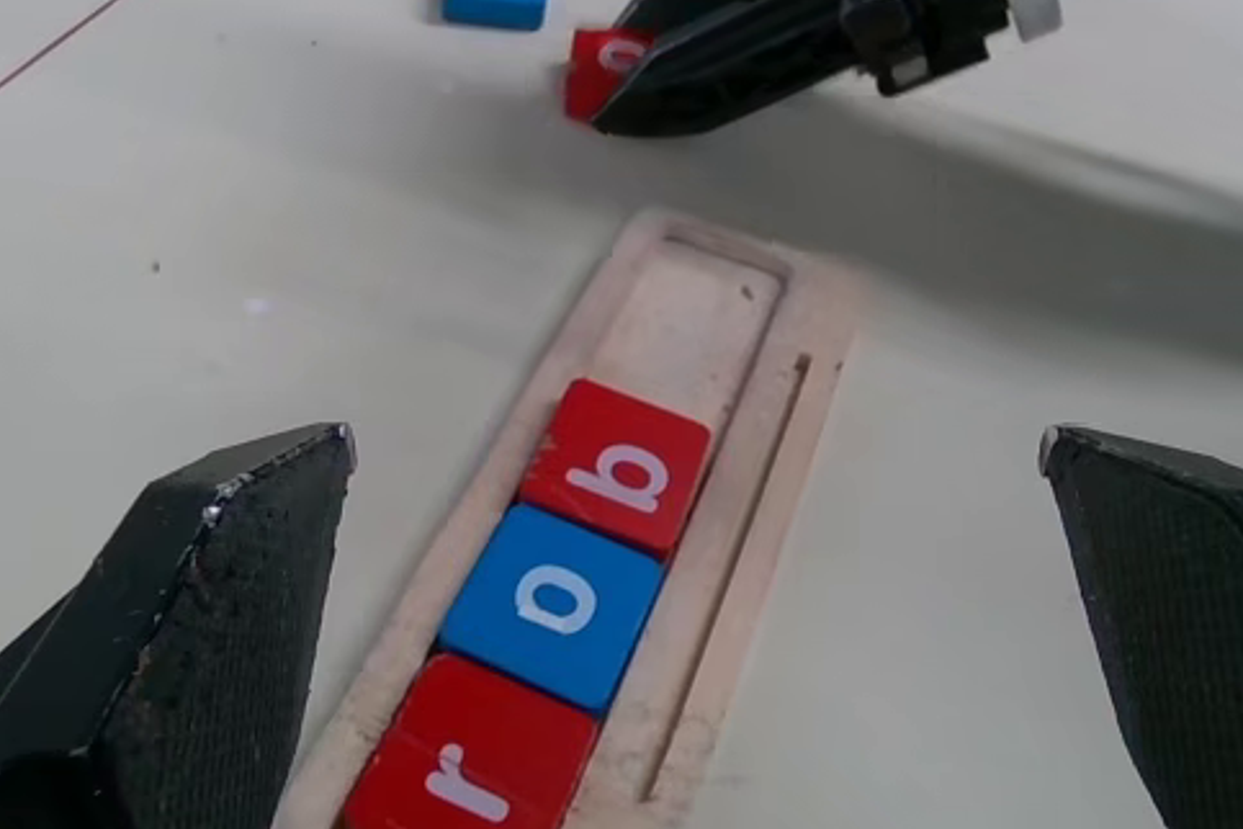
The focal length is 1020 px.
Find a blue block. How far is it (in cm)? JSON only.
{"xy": [552, 603], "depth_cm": 18.1}
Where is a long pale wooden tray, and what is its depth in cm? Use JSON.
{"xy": [719, 325], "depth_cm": 23.3}
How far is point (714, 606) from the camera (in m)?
0.191
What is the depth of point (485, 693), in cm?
16.9
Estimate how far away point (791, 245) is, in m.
0.252
